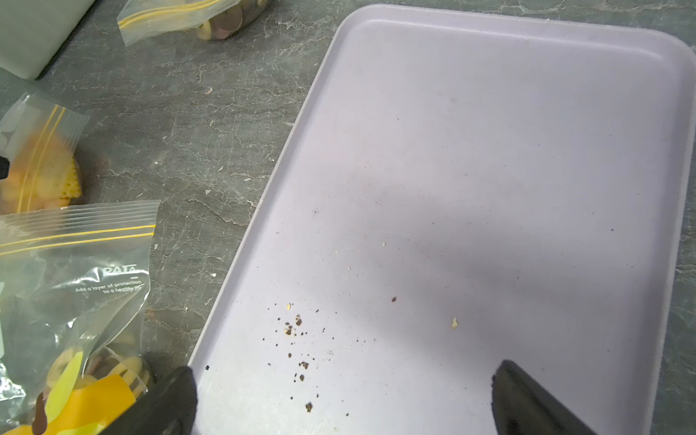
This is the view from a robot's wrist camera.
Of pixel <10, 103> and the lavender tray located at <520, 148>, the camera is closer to the lavender tray located at <520, 148>.
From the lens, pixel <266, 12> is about 33.7 cm away.
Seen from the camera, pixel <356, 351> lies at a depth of 20.9 cm.
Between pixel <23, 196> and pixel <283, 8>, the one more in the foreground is pixel <23, 196>.
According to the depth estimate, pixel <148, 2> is 24.4 cm from the camera.
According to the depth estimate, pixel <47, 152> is 27.5 cm from the camera.
